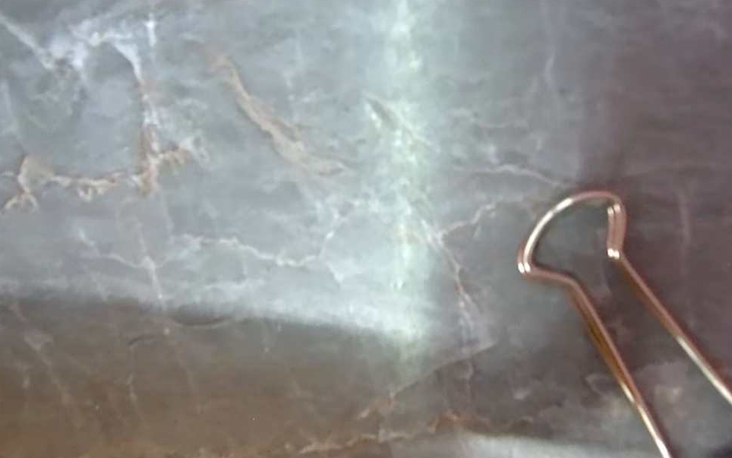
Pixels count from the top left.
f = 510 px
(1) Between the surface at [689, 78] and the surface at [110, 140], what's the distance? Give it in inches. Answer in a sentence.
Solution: The straight-line distance between the surface at [689, 78] and the surface at [110, 140] is 4.6 inches.
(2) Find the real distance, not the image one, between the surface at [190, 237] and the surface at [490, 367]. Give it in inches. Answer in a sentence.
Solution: The surface at [190, 237] and the surface at [490, 367] sit about 2.8 inches from each other.
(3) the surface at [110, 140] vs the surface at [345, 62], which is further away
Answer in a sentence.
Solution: Between the surface at [110, 140] and the surface at [345, 62], the greater distance from the camera belongs to the surface at [110, 140].
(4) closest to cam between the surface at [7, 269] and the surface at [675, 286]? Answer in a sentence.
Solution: In this photo, of the surface at [7, 269] and the surface at [675, 286], the one closer to the camera is the surface at [675, 286].
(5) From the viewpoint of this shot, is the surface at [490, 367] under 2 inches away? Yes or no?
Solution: No.
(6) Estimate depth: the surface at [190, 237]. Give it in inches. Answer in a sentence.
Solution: Relative to the camera, the surface at [190, 237] sits at a depth of 4.8 inches.
